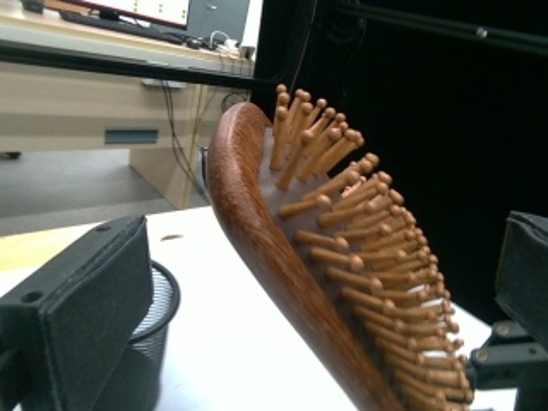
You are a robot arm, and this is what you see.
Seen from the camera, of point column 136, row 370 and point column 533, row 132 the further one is point column 533, row 132.
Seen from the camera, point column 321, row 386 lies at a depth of 0.33 m.
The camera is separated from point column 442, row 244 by 1.27 m.
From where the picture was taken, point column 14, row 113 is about 1.20 m away.
